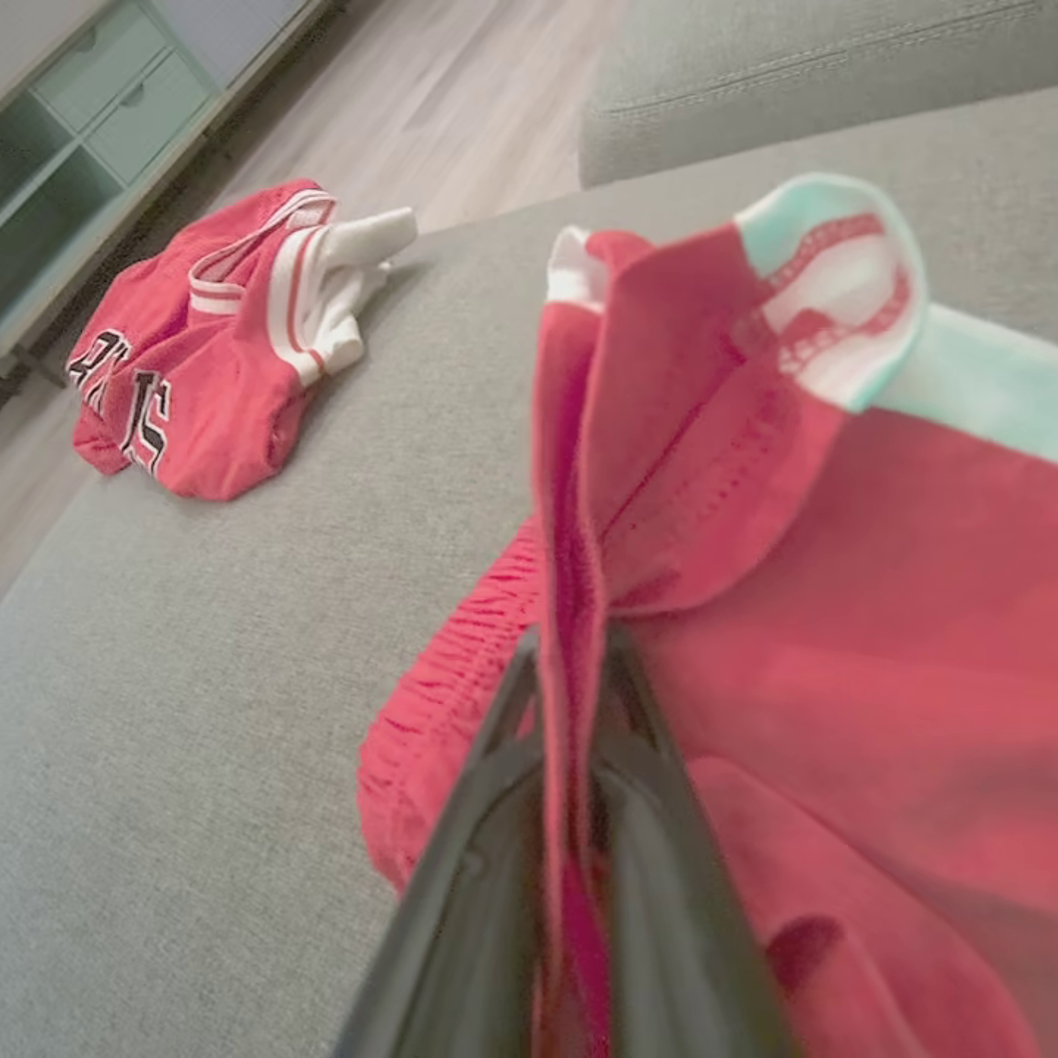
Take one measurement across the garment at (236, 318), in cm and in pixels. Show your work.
Real size ≈ 18.7 cm
Endpoints: (133, 463), (326, 194)
Apparent size = √((326 - 133)² + (463 - 194)²) = 331 px
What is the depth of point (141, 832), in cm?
24.5
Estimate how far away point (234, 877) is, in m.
0.213
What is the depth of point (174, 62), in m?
1.958
